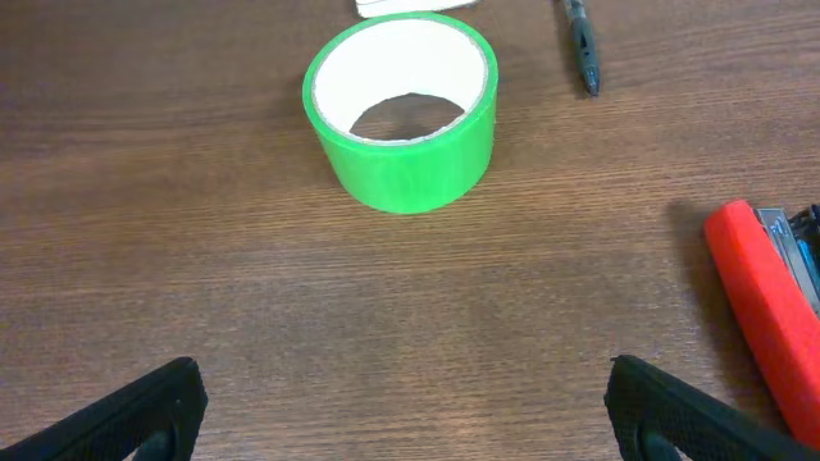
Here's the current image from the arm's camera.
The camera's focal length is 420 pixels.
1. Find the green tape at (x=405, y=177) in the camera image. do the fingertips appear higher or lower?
Lower
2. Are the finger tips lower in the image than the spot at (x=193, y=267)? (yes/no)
Yes
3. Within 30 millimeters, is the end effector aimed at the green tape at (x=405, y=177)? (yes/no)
Yes
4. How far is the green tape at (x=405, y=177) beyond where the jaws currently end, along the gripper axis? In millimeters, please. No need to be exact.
About 105 millimeters
